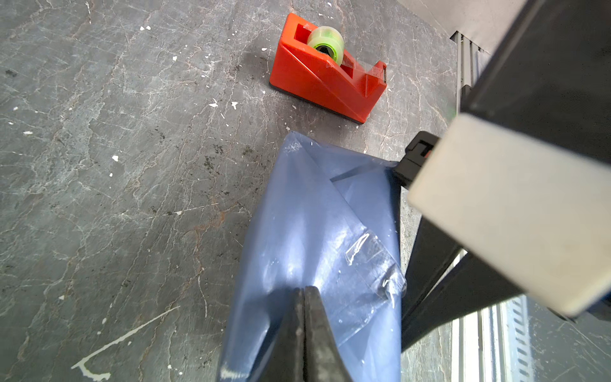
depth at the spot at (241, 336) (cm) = 7.7
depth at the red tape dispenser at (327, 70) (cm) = 26.6
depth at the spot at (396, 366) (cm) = 8.7
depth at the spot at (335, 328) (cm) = 8.5
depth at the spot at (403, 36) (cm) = 47.5
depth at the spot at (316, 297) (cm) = 8.5
